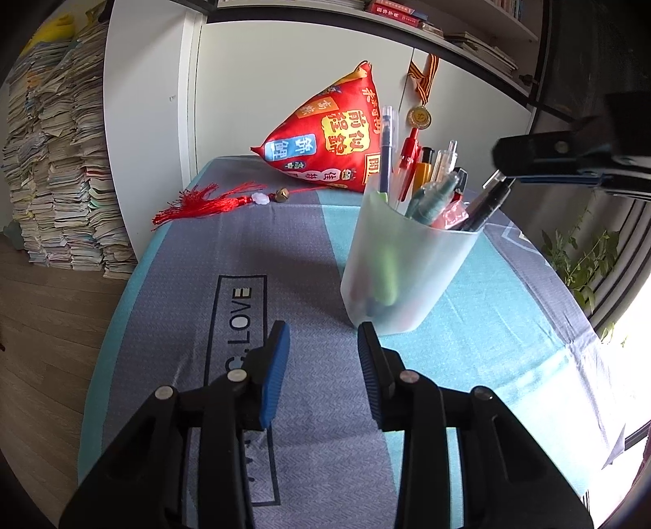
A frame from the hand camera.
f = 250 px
Which sits in front relative to the camera, pixel (x=479, y=82) or pixel (x=421, y=245)?
=> pixel (x=421, y=245)
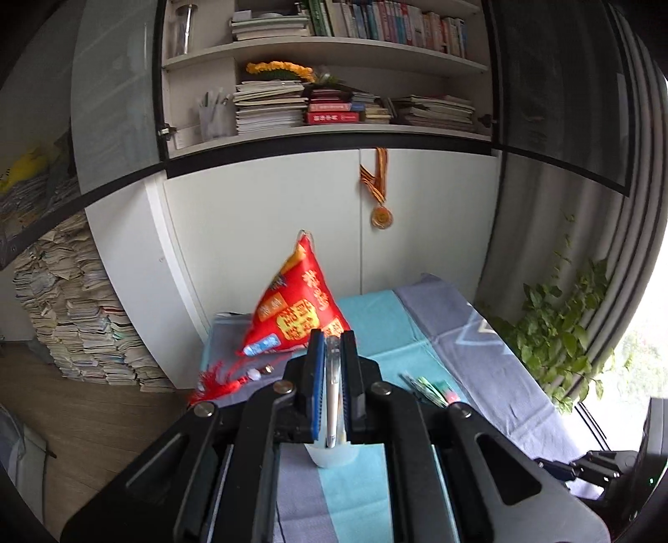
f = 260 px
Which sits in front relative to the camera, pixel (x=219, y=227) or pixel (x=291, y=346)?
=> pixel (x=291, y=346)
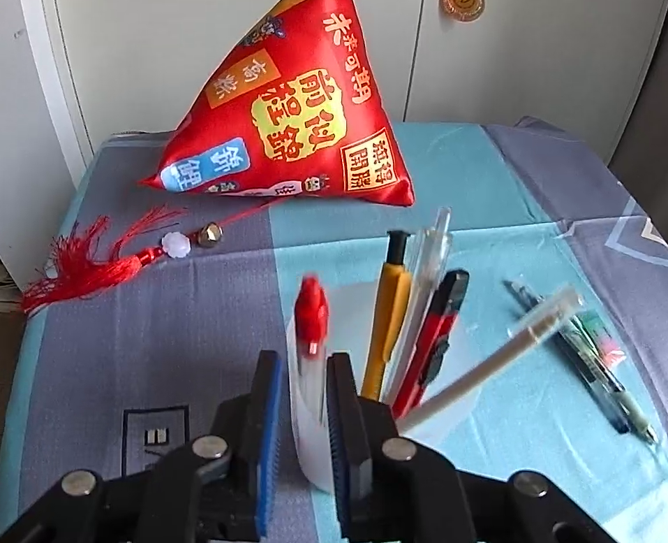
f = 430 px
Which sits in front relative to the camera, pixel (x=289, y=114) or pixel (x=592, y=91)?
=> pixel (x=289, y=114)
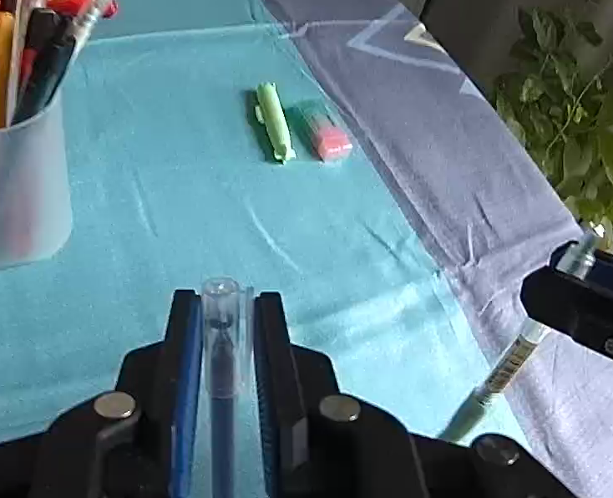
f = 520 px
Which sits in front relative to the camera, pixel (x=459, y=332) or pixel (x=547, y=164)?
=> pixel (x=459, y=332)
